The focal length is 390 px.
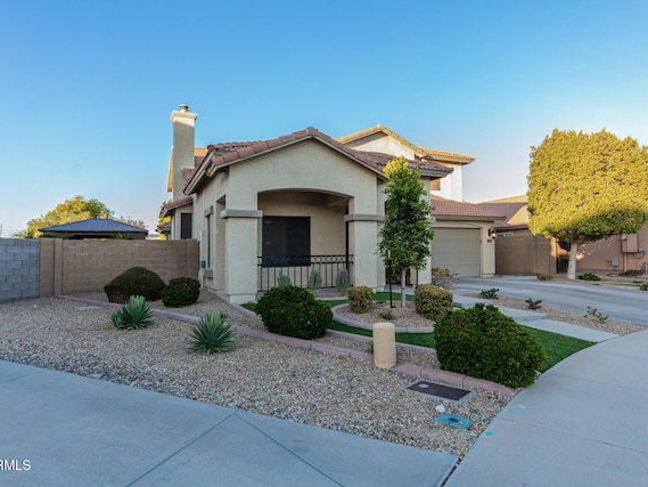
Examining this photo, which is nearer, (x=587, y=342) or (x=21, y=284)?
(x=587, y=342)

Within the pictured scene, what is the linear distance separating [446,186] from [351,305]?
19.6 m

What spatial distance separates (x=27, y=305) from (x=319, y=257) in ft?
28.5

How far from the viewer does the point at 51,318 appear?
8.79 meters

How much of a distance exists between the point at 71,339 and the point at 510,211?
1220 inches

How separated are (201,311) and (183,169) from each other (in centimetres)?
1184

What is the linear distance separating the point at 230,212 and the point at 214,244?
217 centimetres

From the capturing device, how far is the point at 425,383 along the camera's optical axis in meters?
5.27

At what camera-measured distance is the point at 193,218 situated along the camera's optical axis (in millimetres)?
17446

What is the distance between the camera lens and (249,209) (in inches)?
417

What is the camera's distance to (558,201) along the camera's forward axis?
19.6 meters

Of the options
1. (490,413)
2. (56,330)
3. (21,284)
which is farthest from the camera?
(21,284)

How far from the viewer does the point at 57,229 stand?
53.9ft

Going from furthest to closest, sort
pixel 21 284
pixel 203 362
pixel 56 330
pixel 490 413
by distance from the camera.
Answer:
pixel 21 284 → pixel 56 330 → pixel 203 362 → pixel 490 413

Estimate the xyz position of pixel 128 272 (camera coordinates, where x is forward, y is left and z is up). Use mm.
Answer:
(11331, 5818, -843)

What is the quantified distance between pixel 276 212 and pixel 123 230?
8.64m

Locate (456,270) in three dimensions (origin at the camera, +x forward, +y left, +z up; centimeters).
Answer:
(2119, -716, -148)

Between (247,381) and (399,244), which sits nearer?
(247,381)

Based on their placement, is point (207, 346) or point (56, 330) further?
point (56, 330)

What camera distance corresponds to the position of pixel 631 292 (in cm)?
1520

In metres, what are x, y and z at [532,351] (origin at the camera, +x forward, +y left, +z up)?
(5.03, -2.67, -1.39)

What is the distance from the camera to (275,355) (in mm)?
6353

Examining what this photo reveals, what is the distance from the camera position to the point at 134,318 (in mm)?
7868
